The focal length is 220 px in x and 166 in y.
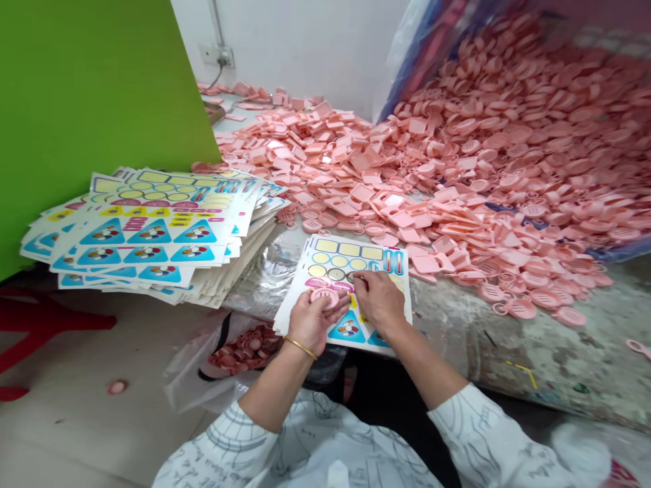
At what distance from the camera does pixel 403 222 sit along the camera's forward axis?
52.7 cm

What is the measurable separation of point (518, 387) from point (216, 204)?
649mm

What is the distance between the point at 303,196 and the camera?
0.587 m

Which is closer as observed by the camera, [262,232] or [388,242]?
[262,232]

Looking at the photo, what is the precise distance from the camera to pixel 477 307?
17.13 inches

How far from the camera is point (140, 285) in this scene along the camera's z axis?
0.306 meters

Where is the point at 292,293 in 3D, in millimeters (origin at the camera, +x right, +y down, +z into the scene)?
(-59, 119, 387)

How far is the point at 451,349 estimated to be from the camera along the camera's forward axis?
36.6cm

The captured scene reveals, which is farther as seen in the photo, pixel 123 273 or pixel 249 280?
pixel 249 280

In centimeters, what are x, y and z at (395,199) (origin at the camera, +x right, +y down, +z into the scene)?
(18.6, -15.6, 57.9)

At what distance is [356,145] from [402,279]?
0.576 m

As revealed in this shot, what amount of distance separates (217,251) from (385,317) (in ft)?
0.931

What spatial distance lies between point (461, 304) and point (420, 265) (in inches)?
5.01

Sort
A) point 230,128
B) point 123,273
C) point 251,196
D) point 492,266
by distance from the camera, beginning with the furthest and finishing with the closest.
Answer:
point 230,128
point 492,266
point 251,196
point 123,273

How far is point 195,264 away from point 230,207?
0.511 feet

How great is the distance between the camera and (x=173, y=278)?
304 millimetres

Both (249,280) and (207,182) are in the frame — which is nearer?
(249,280)

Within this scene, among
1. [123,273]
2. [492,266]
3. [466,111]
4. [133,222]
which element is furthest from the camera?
[466,111]

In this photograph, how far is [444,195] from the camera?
62.2 centimetres

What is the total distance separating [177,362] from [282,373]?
398 millimetres

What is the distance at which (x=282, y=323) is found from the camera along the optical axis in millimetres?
355

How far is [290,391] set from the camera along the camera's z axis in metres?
0.252

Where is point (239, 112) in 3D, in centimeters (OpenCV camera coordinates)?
(-37.9, -76.4, 95.6)
